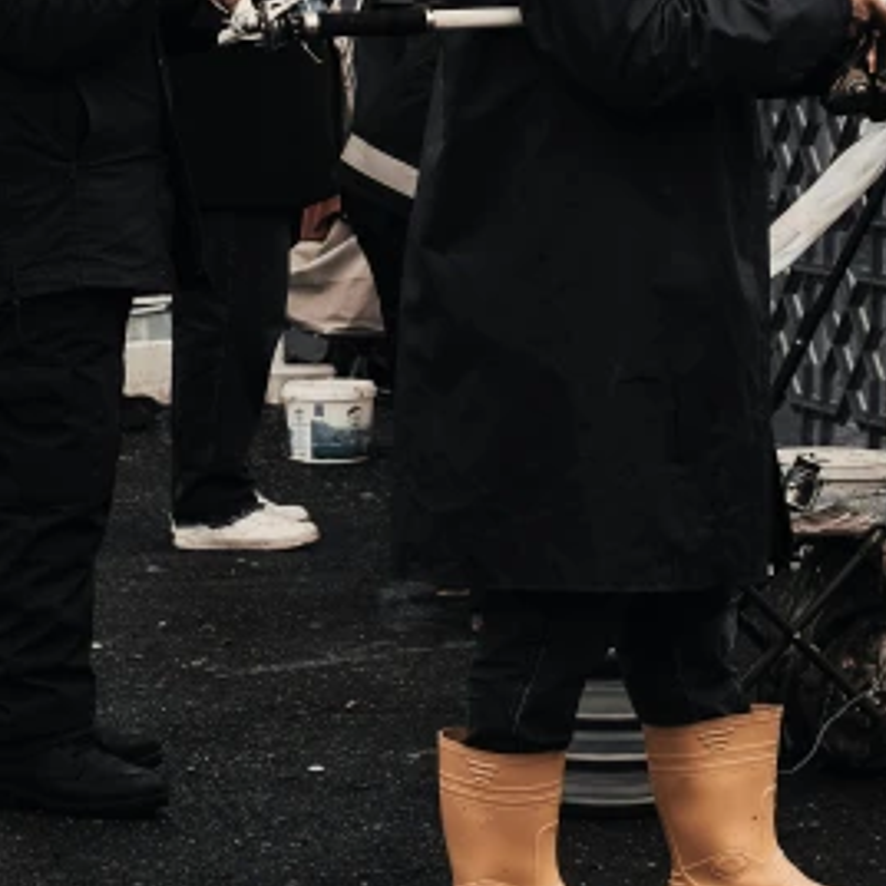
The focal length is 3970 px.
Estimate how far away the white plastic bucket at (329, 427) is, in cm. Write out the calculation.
Endpoints: (284, 421), (375, 421)
Physical size: about 22.9 cm
Apparent size = 375 - 284 = 91 px
Distance from the camera = focal length * physical size / apparent size = 3970 * 22.9 / 91 = 999.0 cm
